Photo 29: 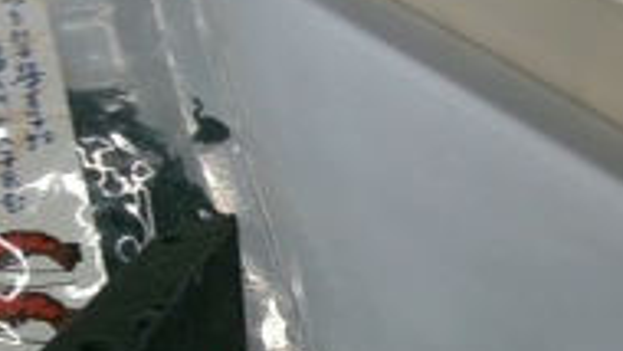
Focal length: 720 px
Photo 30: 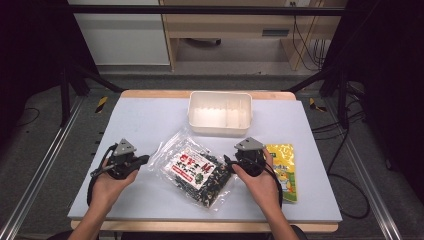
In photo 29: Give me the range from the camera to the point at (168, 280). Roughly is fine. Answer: 8 cm
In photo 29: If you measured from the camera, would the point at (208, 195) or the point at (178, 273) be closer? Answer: The point at (178, 273)
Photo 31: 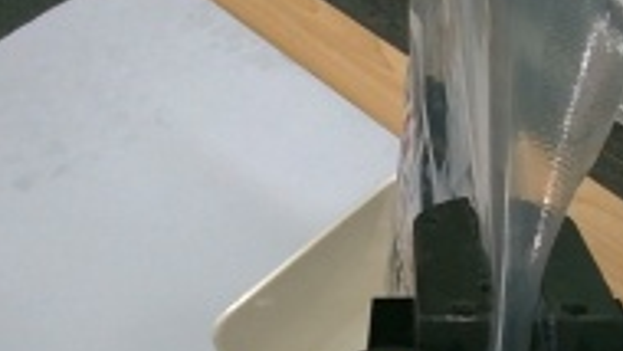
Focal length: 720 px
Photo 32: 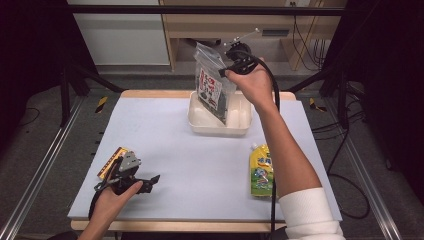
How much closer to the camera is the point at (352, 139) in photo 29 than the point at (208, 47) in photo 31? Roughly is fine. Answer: 30 cm
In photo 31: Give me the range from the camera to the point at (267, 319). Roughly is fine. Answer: 32 cm
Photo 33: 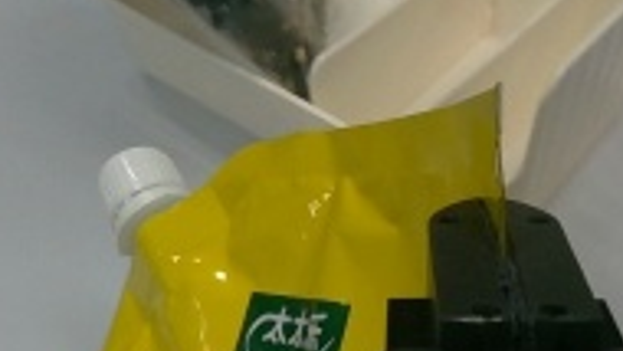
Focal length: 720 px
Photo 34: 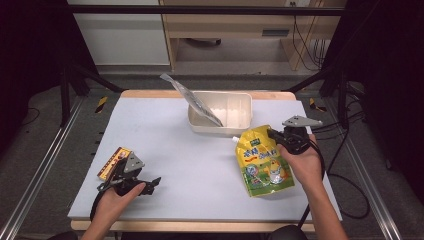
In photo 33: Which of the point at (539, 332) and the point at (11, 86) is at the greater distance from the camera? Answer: The point at (11, 86)
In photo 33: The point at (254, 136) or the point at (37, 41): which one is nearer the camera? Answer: The point at (254, 136)
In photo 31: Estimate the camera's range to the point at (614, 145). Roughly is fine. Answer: 116 cm
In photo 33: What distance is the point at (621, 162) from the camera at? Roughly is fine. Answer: 29 cm
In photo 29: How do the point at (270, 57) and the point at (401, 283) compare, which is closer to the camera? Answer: The point at (401, 283)
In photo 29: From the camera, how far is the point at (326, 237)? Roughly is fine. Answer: 20 cm
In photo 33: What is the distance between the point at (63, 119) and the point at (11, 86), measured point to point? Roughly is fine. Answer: 4 cm
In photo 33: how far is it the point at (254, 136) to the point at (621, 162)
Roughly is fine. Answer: 16 cm
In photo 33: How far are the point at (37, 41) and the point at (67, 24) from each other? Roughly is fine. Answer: 2 cm
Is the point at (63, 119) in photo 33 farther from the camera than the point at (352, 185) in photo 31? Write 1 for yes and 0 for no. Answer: 0
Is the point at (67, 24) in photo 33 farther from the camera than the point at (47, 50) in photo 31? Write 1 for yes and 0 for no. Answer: 0
